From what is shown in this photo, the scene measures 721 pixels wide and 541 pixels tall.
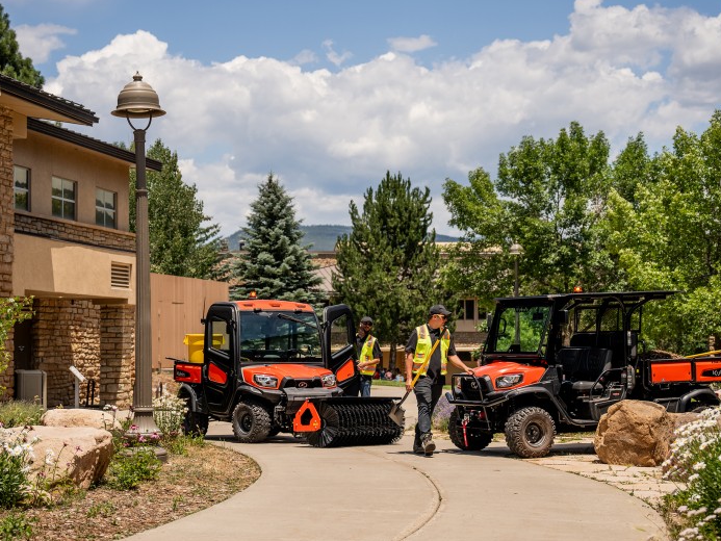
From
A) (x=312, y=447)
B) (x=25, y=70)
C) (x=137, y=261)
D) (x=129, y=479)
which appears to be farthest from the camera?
(x=25, y=70)

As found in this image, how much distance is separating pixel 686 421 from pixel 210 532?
707cm

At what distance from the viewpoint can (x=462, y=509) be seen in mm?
9528

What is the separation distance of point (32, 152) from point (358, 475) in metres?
15.1

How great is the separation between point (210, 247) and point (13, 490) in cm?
4564

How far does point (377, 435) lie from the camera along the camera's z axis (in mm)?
15958

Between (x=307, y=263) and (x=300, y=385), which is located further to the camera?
(x=307, y=263)

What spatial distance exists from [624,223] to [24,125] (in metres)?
27.4

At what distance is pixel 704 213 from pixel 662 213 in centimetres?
144

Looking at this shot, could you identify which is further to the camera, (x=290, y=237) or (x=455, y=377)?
(x=290, y=237)

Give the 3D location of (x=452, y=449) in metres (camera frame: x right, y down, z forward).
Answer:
(1.28, 2.52, 15.54)

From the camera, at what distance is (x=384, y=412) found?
1607cm

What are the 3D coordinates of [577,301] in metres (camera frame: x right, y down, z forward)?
(2.99, 0.42, 15.30)

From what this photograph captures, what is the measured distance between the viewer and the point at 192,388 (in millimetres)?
17565

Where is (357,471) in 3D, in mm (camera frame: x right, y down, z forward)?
(-36, 2246, 12297)

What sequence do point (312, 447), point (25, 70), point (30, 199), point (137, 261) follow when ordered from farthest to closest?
point (25, 70), point (30, 199), point (312, 447), point (137, 261)

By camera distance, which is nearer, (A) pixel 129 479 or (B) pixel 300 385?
(A) pixel 129 479

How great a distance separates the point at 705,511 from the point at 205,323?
38.0 ft

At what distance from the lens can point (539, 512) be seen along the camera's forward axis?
944cm

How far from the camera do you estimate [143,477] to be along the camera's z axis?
35.6ft

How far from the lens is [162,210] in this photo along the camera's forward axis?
53.5 meters

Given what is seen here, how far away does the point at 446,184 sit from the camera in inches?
2064

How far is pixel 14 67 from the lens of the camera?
126 feet
